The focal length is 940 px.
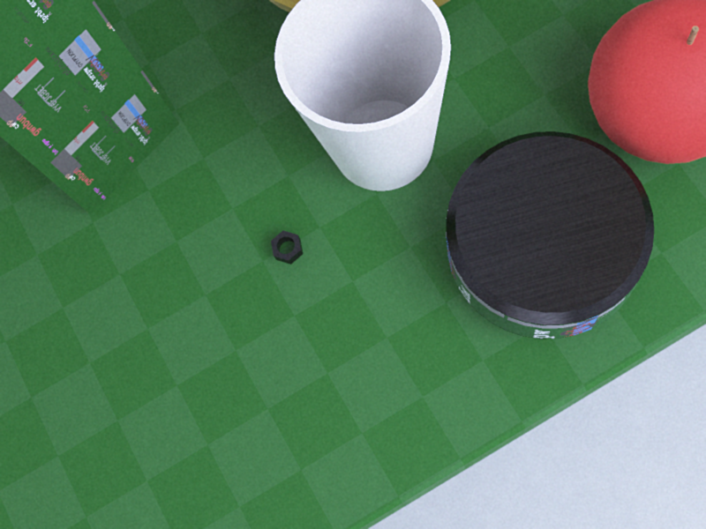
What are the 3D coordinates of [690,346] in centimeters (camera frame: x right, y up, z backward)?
(40.0, -9.8, -111.5)

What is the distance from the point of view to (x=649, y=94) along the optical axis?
1.227 ft

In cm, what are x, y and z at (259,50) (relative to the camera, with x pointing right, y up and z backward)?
(-4.7, 10.6, -46.7)

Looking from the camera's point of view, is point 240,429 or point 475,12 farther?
point 475,12

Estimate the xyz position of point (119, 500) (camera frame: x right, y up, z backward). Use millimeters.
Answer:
(-102, -103, -411)

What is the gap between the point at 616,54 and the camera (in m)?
0.384

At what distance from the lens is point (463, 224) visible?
391mm

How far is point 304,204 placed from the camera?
17.33 inches

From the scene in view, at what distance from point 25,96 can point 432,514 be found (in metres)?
0.846

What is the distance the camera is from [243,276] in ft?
1.423

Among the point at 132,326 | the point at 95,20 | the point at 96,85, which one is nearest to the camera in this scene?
the point at 95,20

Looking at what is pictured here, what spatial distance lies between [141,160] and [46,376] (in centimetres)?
11.2

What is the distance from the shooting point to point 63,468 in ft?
1.372

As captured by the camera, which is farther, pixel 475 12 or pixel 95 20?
pixel 475 12

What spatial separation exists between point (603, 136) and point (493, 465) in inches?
28.96

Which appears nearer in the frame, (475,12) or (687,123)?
(687,123)

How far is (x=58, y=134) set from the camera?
0.392 metres

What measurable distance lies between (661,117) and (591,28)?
9.1 centimetres

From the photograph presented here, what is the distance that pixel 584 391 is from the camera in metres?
0.402

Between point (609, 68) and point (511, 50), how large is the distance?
0.074 metres

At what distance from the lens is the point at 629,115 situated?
1.256ft

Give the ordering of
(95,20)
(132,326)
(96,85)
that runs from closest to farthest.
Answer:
(95,20), (96,85), (132,326)
